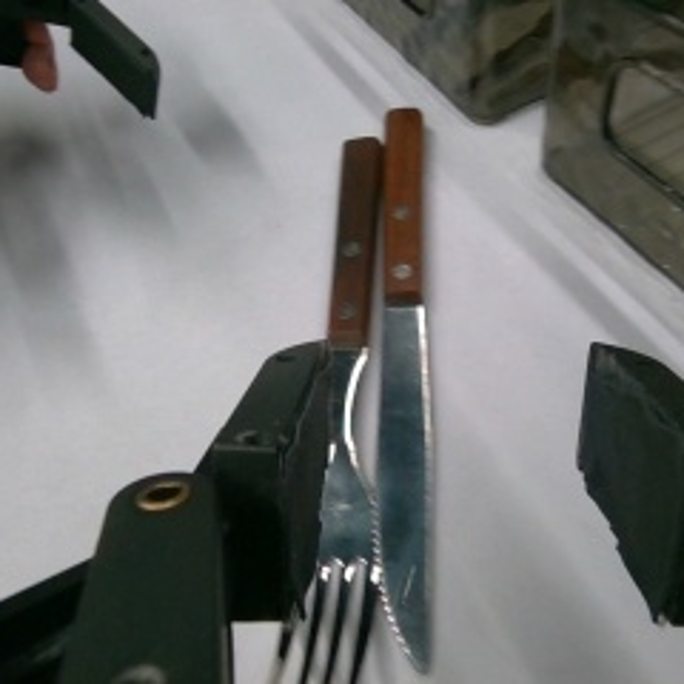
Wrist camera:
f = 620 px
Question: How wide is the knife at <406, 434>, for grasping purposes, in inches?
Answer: 0.6 in.

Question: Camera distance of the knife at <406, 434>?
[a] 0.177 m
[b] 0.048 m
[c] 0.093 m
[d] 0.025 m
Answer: [a]

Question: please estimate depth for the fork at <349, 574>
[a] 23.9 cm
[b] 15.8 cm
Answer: [b]

